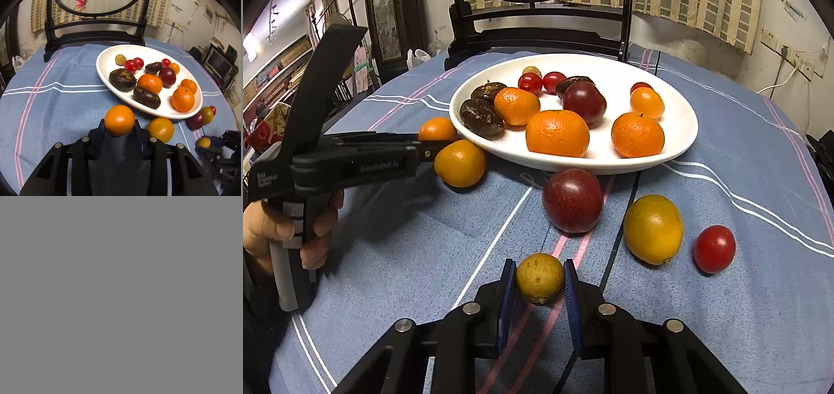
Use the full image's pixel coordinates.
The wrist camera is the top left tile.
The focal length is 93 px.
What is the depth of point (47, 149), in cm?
8.2
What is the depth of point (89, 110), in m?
0.133
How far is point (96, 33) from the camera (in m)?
0.262
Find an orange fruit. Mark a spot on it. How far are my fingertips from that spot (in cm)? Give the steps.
Where the fingertips would meet: at (118, 123), depth ≈ 13.1 cm
Orange fruit: at (119, 120), depth ≈ 9.8 cm
Ahead = object depth - fingertip depth = 9.8 - 13.1 = -3.3 cm
Right of the fingertips ≈ 0.0 cm
Down from the fingertips ≈ -1.2 cm
Distance = √(ahead² + right² + down²) = √((-3.3)² + 0.0² + (-1.2)²) = 3.5 cm
